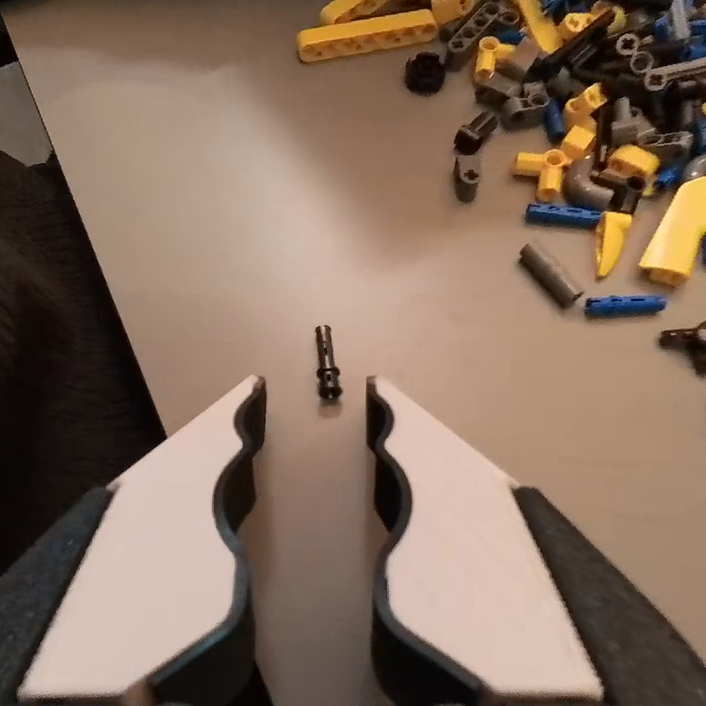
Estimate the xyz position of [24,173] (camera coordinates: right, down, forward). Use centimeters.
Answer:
(-13.4, -7.0, 22.2)

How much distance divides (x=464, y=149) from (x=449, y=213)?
27 mm

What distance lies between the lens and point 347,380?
168 millimetres

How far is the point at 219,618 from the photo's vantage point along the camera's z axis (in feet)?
0.214

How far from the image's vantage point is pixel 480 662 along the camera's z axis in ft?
0.203

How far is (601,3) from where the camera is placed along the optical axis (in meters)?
0.228

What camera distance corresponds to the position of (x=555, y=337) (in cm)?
17.7

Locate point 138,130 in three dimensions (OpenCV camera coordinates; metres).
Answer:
(-0.084, -0.082, 0.216)

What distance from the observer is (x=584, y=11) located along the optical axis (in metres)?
0.228

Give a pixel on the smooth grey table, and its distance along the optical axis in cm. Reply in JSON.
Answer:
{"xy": [238, 186], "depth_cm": 20.4}

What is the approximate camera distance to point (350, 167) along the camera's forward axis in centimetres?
20.9

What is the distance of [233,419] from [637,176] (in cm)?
16.4

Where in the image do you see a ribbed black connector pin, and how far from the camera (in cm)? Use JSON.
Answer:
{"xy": [327, 363], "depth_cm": 16.3}

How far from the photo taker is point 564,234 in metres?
0.195
